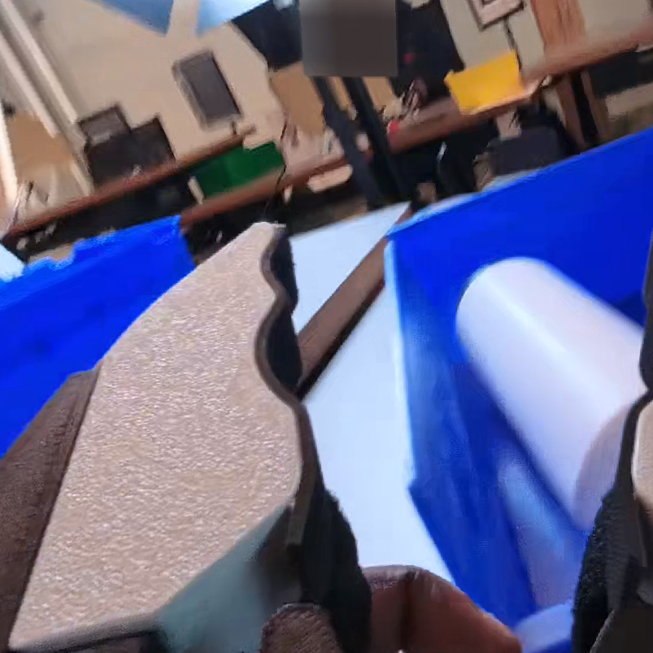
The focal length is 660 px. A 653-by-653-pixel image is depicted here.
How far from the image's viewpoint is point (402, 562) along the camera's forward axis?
0.979 ft

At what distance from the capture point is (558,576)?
0.797 feet

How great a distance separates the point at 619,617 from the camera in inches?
2.25

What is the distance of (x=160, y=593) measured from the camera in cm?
7.0

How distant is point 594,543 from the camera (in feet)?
0.642

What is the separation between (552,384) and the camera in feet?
0.857

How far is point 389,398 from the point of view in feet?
1.454

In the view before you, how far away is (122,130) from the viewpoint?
3690mm
